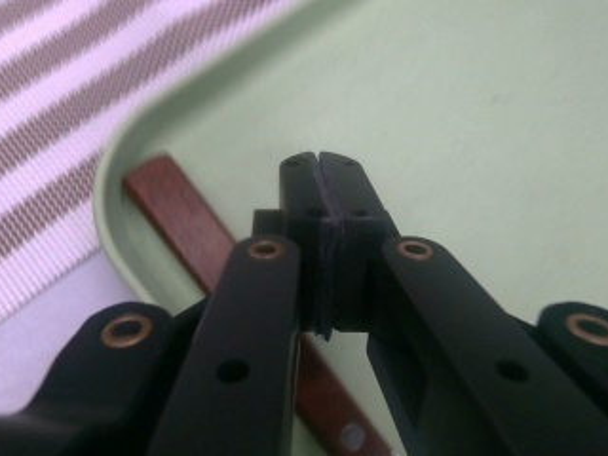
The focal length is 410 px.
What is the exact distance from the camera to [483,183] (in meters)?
0.125

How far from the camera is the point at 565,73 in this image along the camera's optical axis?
13.7 centimetres

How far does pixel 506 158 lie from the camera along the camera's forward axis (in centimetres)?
12.7

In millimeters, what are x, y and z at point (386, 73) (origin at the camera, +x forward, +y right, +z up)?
(133, 26, 50)

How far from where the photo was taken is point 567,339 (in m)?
0.062

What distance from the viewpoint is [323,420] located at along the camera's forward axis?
9.8 cm

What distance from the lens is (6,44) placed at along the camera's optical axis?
0.429 feet

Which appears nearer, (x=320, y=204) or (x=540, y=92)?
(x=320, y=204)

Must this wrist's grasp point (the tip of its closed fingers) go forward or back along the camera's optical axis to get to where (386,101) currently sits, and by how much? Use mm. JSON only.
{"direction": "forward", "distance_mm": 23}

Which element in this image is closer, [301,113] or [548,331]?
[548,331]

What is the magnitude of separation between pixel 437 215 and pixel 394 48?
5.7 cm

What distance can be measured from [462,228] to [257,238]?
6.7 cm

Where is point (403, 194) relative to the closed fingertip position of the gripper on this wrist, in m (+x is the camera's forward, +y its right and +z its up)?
(0.016, 0.029, 0.005)

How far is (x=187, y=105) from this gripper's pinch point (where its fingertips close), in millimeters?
50

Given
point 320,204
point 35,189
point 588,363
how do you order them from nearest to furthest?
point 588,363
point 320,204
point 35,189

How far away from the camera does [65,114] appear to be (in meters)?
0.126

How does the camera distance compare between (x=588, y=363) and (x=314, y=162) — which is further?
(x=314, y=162)

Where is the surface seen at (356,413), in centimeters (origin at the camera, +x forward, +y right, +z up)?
(9.9, 1.2, -4.4)

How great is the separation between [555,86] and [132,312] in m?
0.142

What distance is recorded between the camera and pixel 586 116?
133 mm

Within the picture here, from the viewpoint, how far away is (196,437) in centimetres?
4.5

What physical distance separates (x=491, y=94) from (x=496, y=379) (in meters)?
0.107

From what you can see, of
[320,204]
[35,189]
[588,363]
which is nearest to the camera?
[588,363]

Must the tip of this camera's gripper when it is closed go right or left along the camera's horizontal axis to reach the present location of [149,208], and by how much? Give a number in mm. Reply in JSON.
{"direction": "left", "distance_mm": 42}

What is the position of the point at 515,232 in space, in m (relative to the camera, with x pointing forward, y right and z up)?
(0.121, 0.061, -0.001)

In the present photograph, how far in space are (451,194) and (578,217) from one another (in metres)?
0.038

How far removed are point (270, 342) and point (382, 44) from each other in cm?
11.3
